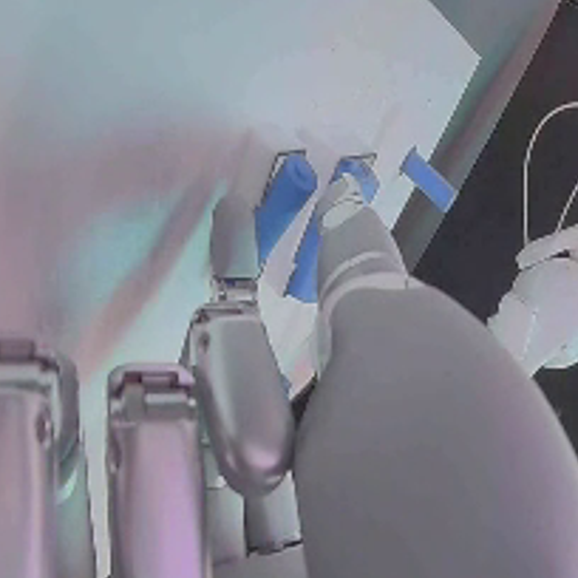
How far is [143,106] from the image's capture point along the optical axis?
9.3cm

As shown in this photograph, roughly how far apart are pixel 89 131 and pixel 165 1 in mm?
31

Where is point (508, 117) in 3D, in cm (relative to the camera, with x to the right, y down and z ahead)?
(40.7, -26.4, 62.6)

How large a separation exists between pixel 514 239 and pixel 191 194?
69.9cm

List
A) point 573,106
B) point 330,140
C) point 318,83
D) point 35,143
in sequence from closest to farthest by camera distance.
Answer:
point 35,143
point 318,83
point 330,140
point 573,106

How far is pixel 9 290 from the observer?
0.284 ft

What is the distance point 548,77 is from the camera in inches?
22.69

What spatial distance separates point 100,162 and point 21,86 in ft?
0.094

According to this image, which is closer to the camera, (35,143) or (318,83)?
(35,143)

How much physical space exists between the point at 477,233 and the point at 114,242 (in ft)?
2.337

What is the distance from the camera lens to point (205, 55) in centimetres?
9.9

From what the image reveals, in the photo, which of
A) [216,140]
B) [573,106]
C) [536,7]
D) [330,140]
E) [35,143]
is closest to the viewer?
[35,143]

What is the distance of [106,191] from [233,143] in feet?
0.155

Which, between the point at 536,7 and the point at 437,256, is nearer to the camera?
the point at 536,7

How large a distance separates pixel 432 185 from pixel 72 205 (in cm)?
23.4

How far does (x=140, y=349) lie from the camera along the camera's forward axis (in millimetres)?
152

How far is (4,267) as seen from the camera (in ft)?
0.269

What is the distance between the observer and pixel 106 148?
91 millimetres

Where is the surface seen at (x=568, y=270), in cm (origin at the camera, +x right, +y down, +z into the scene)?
(28.9, -2.0, 33.5)

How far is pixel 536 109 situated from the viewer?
23.51 inches

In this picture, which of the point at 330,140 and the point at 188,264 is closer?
the point at 188,264

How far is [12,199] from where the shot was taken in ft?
0.249

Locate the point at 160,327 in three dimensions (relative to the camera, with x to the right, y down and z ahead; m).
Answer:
(-0.054, 0.012, 0.156)
